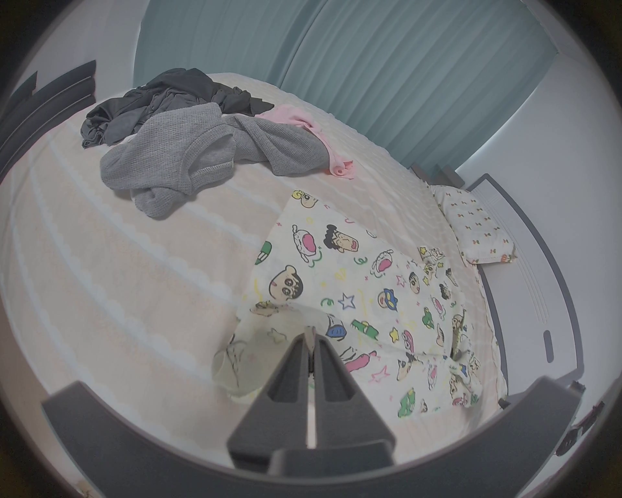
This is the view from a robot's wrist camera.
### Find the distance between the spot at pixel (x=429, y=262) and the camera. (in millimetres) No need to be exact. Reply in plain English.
That's 392 mm.

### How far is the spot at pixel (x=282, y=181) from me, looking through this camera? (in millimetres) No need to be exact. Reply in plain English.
Estimated at 308 mm.

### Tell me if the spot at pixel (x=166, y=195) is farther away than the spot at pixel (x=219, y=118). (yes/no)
No.

